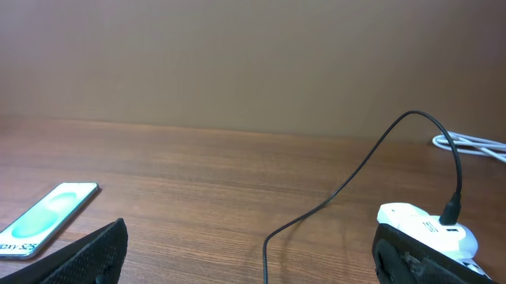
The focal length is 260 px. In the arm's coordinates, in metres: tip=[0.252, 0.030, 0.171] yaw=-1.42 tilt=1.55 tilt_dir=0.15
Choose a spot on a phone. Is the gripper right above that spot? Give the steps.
Phone: pixel (32, 229)
Spot straight below the gripper: below the image
Error right in the image ≈ -0.282 m
Error up in the image ≈ 0.176 m
Image right, in the arm's axes = (cos(yaw), sin(yaw)) = (cos(-1.42), sin(-1.42)) = (0.150, -0.989)
Image up, in the arm's axes = (-sin(yaw), cos(yaw)) = (0.989, 0.150)
Move = error right * image right + error up * image up = -0.282 * (0.150, -0.989) + 0.176 * (0.989, 0.150) = (0.132, 0.305) m
New position = tip + move = (0.252, 0.030) + (0.132, 0.305) = (0.384, 0.335) m
Length of the move = sqrt(0.132^2 + 0.305^2) = 0.332 m
Lined up (within 0.02 m)? 0.332 >= 0.02, so no
